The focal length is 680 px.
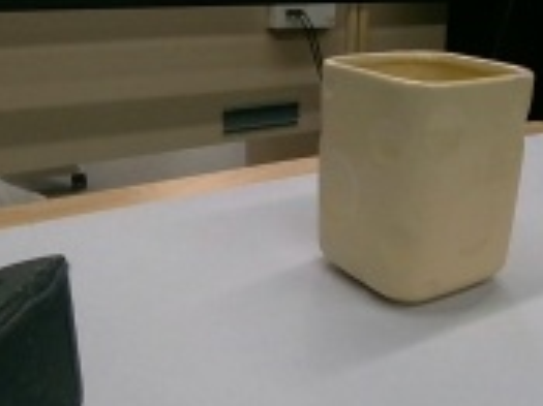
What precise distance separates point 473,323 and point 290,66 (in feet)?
4.677

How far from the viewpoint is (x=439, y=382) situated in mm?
266

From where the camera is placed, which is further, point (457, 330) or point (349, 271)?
point (349, 271)

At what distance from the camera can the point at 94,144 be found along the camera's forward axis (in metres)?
1.521

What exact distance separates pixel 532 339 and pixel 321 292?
0.105 meters

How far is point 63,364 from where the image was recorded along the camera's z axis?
0.090 metres

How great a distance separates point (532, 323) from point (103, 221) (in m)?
0.262

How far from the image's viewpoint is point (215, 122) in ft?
5.401

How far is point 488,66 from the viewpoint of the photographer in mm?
336

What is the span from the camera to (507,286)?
0.344 m

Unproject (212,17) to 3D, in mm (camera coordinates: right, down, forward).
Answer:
(-127, -413, 1540)

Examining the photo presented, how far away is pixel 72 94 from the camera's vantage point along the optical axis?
4.790 feet

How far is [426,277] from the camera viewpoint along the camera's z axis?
0.316 meters

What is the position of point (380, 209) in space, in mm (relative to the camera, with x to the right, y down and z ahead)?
(51, 3, 312)

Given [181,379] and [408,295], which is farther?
[408,295]

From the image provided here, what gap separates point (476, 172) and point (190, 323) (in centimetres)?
14.9

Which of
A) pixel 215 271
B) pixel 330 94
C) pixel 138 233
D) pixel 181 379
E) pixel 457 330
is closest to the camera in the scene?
pixel 181 379

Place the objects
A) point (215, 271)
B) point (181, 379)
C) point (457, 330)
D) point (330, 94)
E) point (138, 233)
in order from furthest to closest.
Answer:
point (138, 233)
point (215, 271)
point (330, 94)
point (457, 330)
point (181, 379)

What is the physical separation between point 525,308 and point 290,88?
4.675 ft

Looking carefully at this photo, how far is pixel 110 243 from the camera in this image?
1.310ft

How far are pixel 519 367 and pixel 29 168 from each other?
53.21 inches

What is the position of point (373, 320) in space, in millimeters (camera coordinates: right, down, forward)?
(49, 56, 314)

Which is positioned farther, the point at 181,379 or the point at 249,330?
the point at 249,330
